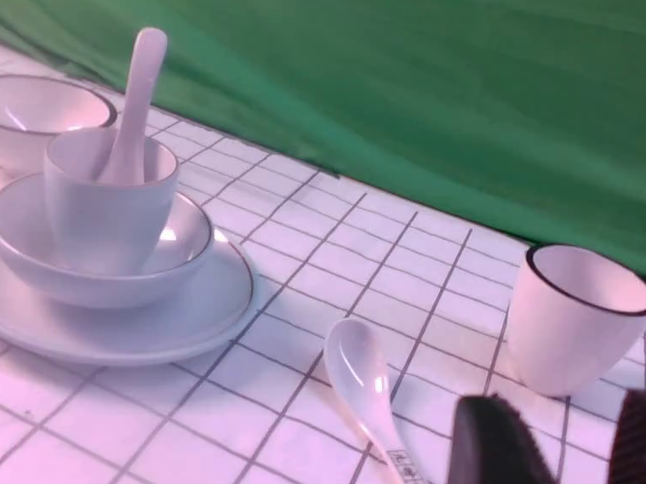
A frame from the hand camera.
1. black-rimmed cup visible?
Yes.
2. Locate a printed spoon with one point.
[370, 396]
